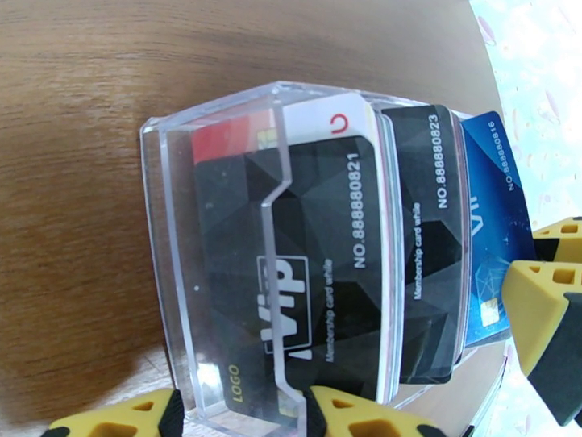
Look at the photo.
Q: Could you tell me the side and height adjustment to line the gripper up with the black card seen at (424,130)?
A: 0.045 m to the right, 0.072 m up.
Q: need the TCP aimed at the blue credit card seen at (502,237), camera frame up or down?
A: Up.
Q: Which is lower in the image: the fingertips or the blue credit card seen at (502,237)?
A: The fingertips.
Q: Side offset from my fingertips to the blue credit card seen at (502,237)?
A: 0.089 m to the right.
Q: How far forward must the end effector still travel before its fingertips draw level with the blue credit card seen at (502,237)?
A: 0.024 m.
